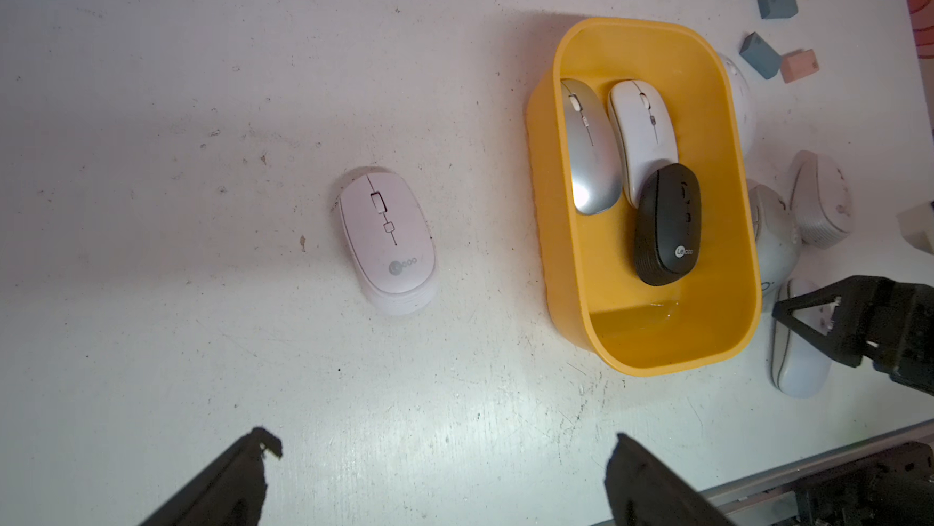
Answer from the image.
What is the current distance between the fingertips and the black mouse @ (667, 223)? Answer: The fingertips are 0.285 meters from the black mouse @ (667, 223).
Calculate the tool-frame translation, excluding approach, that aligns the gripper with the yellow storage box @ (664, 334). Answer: In the gripper's frame, pointing the fingers straight at the yellow storage box @ (664, 334) calls for a shift of 0.196 meters right and 0.105 meters down.
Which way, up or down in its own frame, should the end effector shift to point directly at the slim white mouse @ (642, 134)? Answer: In the tool frame, pointing straight at the slim white mouse @ (642, 134) requires the gripper to move up.
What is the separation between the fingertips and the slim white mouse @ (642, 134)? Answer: About 0.312 meters.
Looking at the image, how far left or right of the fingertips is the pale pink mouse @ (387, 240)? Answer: That's 0.032 meters left.
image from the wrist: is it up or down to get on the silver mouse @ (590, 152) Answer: Camera frame says up.
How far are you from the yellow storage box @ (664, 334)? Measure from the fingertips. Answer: My estimate: 0.286 meters.
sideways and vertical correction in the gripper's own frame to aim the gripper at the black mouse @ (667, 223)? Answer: To line the gripper up with the black mouse @ (667, 223) in its own frame, it should move 0.191 meters right and 0.022 meters down.
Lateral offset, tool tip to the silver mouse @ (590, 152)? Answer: Approximately 0.127 meters right.
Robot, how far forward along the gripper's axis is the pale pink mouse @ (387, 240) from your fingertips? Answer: About 0.162 meters along the axis.
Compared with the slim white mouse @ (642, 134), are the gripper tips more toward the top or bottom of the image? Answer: The gripper tips are nearer the bottom of the image than the slim white mouse @ (642, 134).
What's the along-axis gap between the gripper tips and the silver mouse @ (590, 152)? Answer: The silver mouse @ (590, 152): 0.231 meters.
